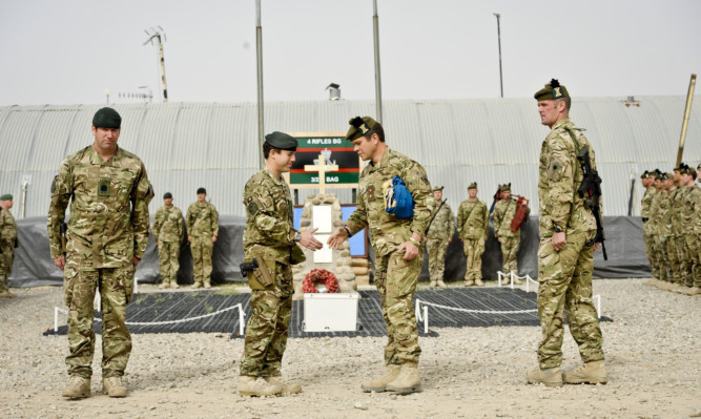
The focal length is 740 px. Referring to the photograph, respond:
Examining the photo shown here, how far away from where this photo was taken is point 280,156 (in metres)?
5.95

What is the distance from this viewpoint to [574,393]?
5.55m

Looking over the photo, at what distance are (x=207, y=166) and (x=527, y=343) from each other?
16.0 m

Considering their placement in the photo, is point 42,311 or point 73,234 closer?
point 73,234

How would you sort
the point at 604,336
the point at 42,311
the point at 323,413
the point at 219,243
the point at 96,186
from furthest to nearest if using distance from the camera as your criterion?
the point at 219,243, the point at 42,311, the point at 604,336, the point at 96,186, the point at 323,413

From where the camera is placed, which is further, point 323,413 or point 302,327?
point 302,327

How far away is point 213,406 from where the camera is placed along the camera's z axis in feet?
17.6

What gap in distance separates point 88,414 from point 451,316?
6.45 metres

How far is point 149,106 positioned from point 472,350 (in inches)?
780

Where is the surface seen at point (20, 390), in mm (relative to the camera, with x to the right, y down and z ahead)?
(-2782, 1524, 6273)

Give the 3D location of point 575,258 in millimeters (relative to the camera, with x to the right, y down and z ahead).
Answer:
(1760, 387, 5824)

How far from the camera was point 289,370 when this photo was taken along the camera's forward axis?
707cm

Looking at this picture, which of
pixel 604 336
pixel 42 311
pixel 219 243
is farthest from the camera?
pixel 219 243

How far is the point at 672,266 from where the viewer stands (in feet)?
49.5

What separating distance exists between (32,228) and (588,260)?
15783 mm

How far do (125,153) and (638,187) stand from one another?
19.6 metres

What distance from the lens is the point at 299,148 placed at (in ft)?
52.4

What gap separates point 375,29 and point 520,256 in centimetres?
662

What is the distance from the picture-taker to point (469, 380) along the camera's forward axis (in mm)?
6207

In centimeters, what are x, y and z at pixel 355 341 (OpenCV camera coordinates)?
(6, 157, 881)

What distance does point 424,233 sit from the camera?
18.9 ft

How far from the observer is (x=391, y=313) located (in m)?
5.72
